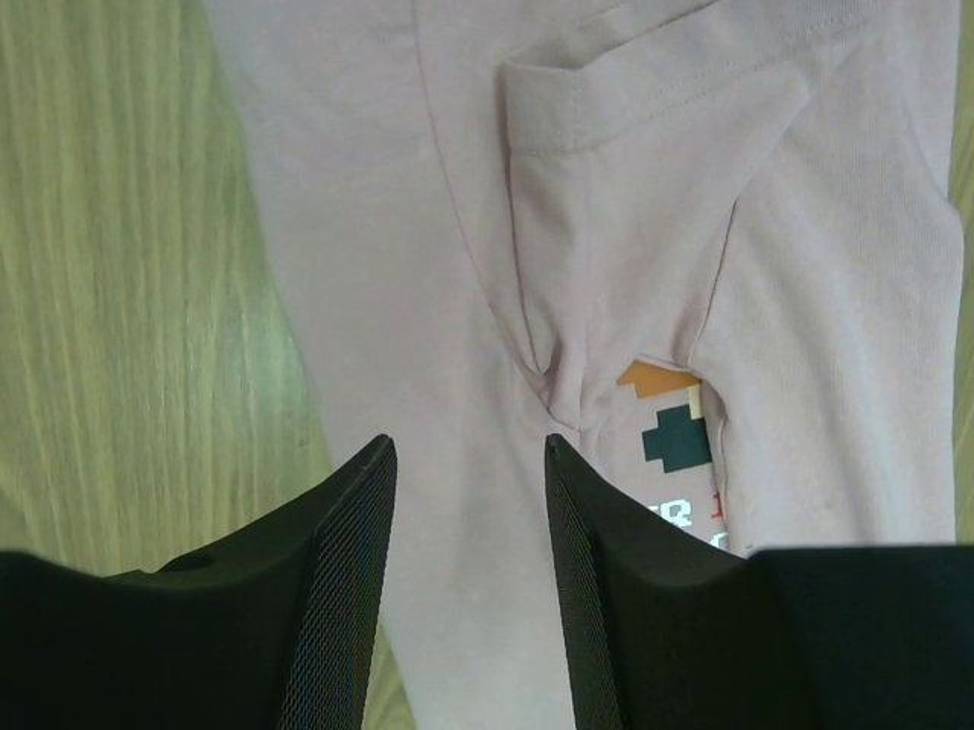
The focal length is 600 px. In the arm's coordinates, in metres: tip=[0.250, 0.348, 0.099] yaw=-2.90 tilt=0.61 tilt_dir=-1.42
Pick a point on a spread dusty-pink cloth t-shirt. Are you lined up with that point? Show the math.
Spread dusty-pink cloth t-shirt: at (381, 228)
Where the gripper would land if lowered vertically: (461, 363)
Error right in the picture ≈ -0.027 m
Error up in the picture ≈ 0.051 m
Picture right, in the arm's axes = (cos(yaw), sin(yaw)) = (cos(-2.90), sin(-2.90)) = (-0.971, -0.239)
Picture up, in the arm's axes = (-sin(yaw), cos(yaw)) = (0.239, -0.971)
Move = error right × picture right + error up × picture up = -0.027 × (-0.971, -0.239) + 0.051 × (0.239, -0.971) = (0.038, -0.043) m
Target = tip + move = (0.250, 0.348) + (0.038, -0.043) = (0.288, 0.305) m
Length of the move = √(0.038² + (-0.043)²) = 0.057 m
Lined up (within 0.02 m)? 0.057 ≥ 0.02, so no
